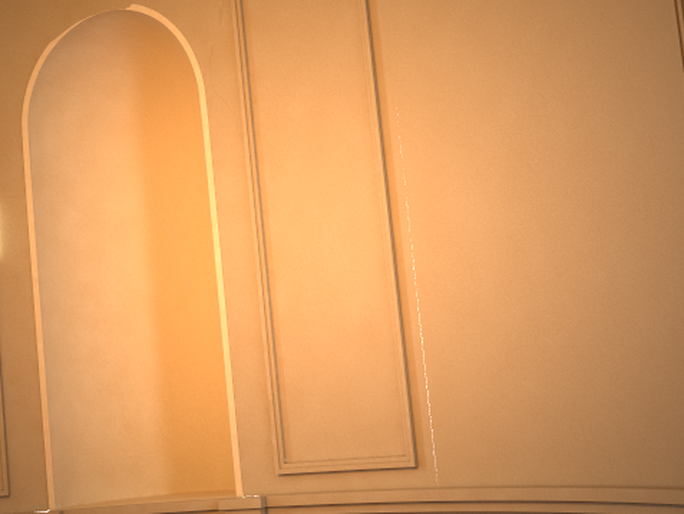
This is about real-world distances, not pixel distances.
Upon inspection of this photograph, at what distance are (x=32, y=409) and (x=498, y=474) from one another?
2.29m

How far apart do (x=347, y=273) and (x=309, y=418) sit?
631mm

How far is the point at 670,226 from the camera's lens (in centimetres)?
395

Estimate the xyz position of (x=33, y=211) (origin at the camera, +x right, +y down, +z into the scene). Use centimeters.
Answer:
(-144, -21, 588)

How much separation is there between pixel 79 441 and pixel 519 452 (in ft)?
7.59

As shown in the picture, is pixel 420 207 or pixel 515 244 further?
pixel 420 207

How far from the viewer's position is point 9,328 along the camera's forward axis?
5.85m

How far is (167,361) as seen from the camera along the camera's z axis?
613cm

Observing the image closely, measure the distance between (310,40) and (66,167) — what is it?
1.50 m

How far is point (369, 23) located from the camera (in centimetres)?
514

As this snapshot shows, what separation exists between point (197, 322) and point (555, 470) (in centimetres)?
222

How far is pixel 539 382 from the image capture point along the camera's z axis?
451 centimetres

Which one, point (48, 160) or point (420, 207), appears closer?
point (420, 207)

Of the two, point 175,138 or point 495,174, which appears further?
point 175,138

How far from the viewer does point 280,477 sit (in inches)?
211

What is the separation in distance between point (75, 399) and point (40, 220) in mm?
860

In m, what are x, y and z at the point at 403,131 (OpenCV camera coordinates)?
(0.24, -0.49, 5.02)

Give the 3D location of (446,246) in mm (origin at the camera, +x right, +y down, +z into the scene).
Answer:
(397, -41, 4859)

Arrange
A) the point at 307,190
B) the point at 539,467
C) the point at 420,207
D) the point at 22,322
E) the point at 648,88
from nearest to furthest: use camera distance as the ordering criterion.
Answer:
the point at 648,88 < the point at 539,467 < the point at 420,207 < the point at 307,190 < the point at 22,322

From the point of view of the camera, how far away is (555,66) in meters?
4.41

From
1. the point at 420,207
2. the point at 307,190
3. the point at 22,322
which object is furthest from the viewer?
the point at 22,322

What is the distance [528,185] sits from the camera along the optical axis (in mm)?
4539

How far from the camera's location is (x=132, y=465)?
19.9ft
